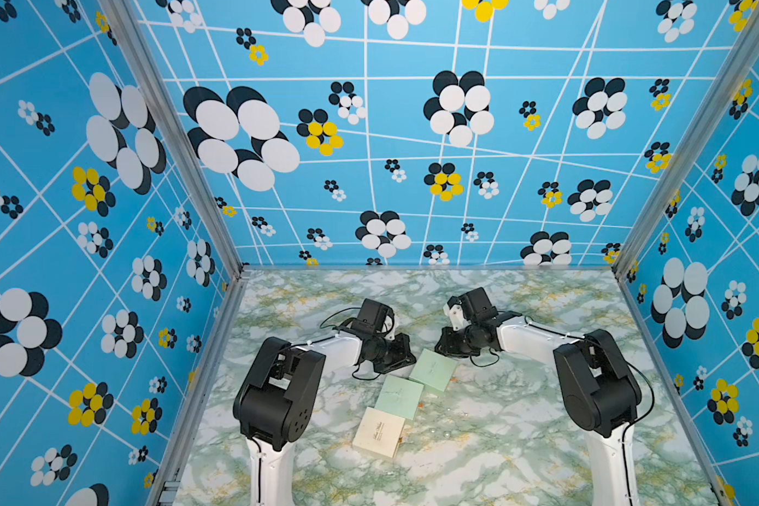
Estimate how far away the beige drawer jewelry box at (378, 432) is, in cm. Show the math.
Edge pixels: (371, 452), (386, 412)
Physical span ~ 8.9 cm
Apparent span = sqrt((386 - 371)**2 + (452 - 412)**2) = 43 px
Focal length ~ 400 px
Distance = focal length * physical span / apparent span = 400 * 8.9 / 43 = 82.8 cm
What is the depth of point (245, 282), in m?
1.21
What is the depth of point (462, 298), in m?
0.88
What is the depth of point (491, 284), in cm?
119.1
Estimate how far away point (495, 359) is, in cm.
102.8
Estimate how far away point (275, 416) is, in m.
0.54
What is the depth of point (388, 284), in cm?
119.1
